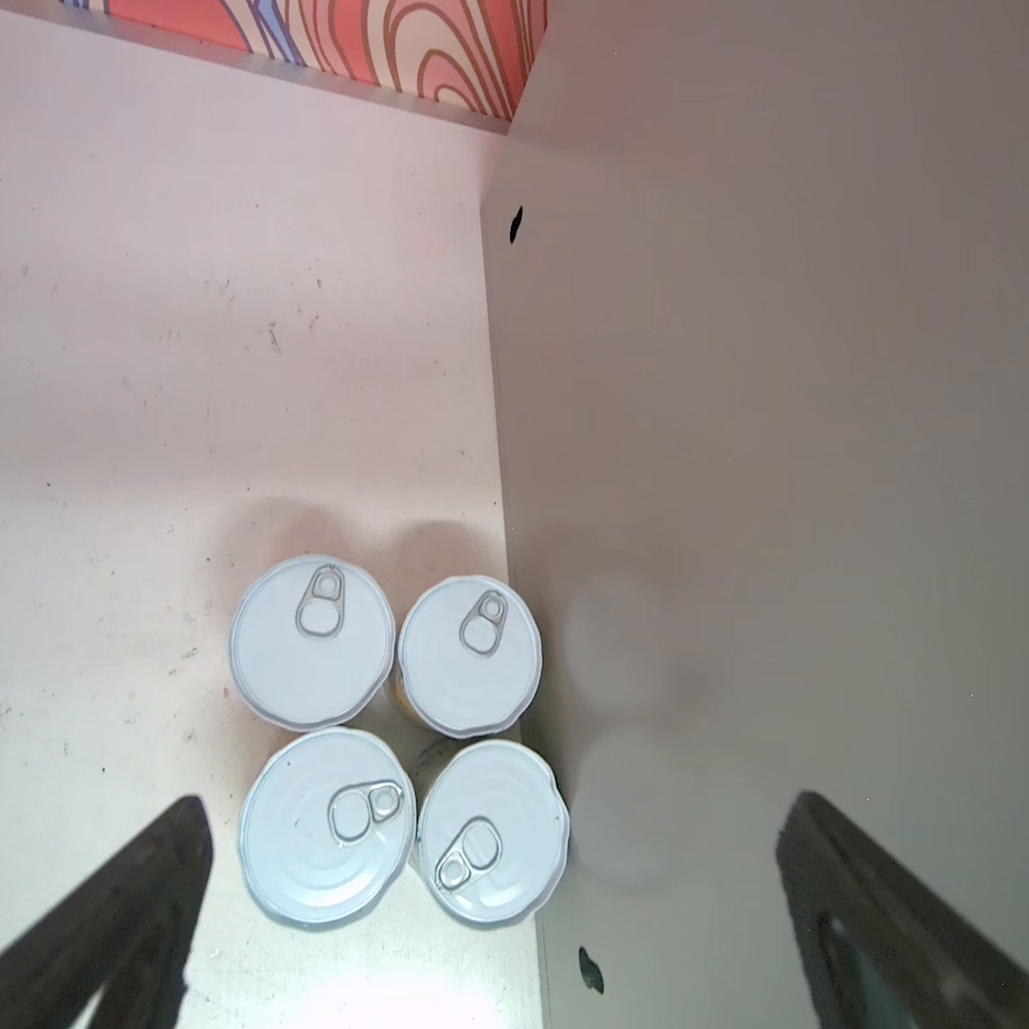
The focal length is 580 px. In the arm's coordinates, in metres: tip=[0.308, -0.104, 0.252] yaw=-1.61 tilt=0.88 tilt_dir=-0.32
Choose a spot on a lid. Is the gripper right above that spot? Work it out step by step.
Lid: at (312, 630)
Spot straight below the gripper: (356, 778)
Offset right in the image ≈ -0.024 m
Offset up in the image ≈ 0.060 m
Image right, in the arm's axes = (cos(yaw), sin(yaw)) = (cos(-1.61), sin(-1.61)) = (-0.039, -0.999)
Image up, in the arm's axes = (-sin(yaw), cos(yaw)) = (0.999, -0.039)
Move = offset right × image right + offset up × image up = -0.024 × (-0.039, -0.999) + 0.060 × (0.999, -0.039) = (0.061, 0.022) m
New position = tip + move = (0.308, -0.104) + (0.061, 0.022) = (0.369, -0.082) m
Length of the move = √(0.061² + 0.022²) = 0.065 m
Lined up (within 0.02 m)? 0.065 ≥ 0.02, so no
